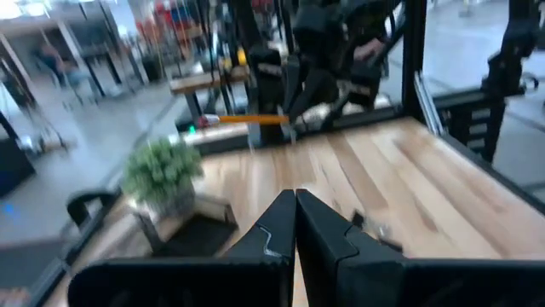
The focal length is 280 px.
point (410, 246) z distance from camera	0.4 m.
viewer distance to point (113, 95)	5.1 m.
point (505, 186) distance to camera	0.4 m.
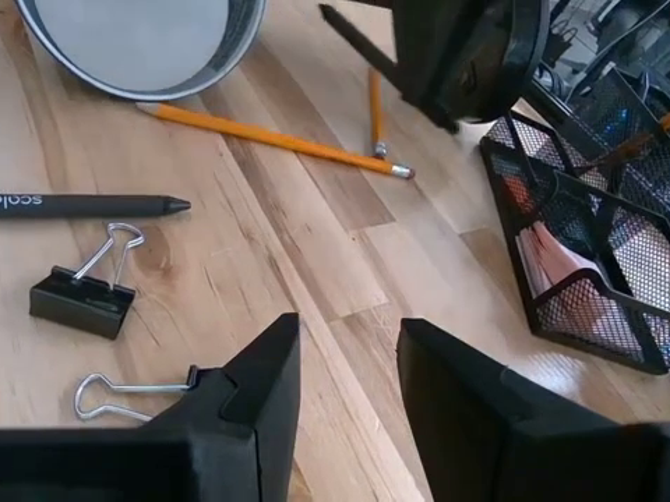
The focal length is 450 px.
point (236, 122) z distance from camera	0.3 m.
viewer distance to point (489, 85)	0.3 m.
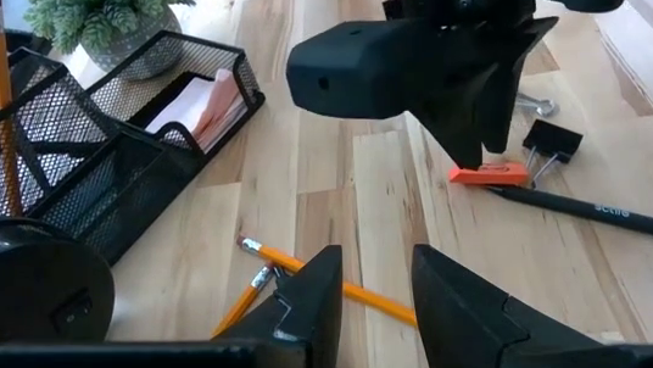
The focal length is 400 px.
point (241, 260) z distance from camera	0.3 m.
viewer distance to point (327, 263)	0.1 m.
